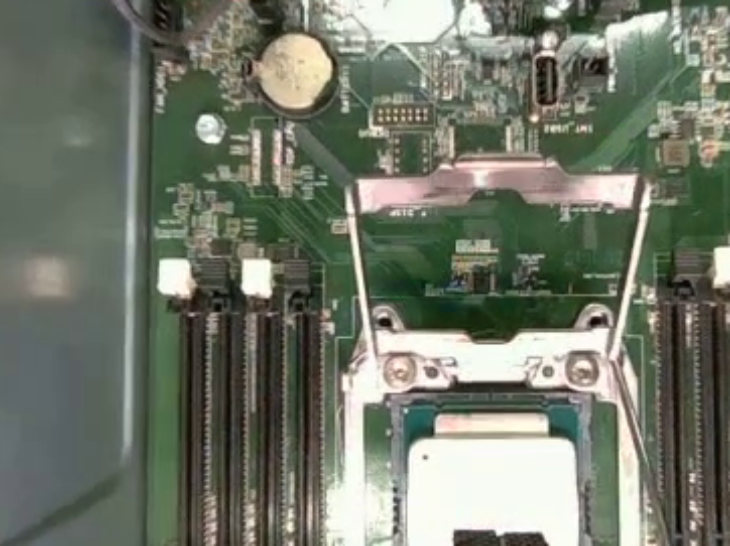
[request] Which of the round coin battery and the cpu cover is at the front, depth-wise?
[reply] cpu cover
